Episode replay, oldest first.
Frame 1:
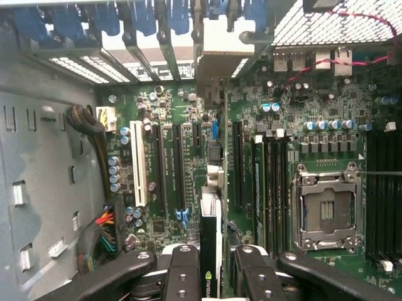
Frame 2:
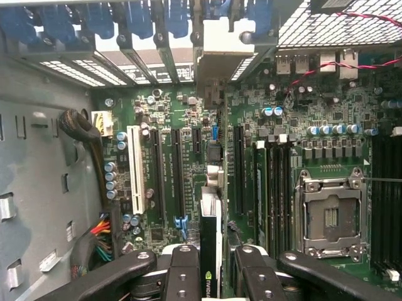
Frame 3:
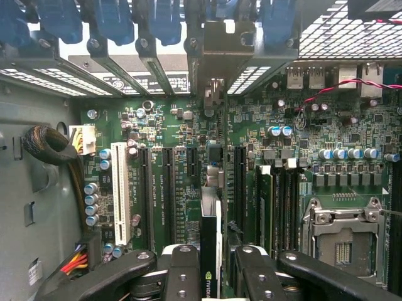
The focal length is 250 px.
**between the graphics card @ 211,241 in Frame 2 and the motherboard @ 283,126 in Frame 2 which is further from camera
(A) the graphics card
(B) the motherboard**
B

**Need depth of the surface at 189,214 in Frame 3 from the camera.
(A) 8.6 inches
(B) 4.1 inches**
A

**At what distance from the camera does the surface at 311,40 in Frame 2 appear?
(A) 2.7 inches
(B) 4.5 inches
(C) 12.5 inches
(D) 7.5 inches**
D

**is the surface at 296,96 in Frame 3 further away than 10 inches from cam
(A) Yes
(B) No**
B

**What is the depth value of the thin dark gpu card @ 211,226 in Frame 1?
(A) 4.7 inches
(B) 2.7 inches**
A

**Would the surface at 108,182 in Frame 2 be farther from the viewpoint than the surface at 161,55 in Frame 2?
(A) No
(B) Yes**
B

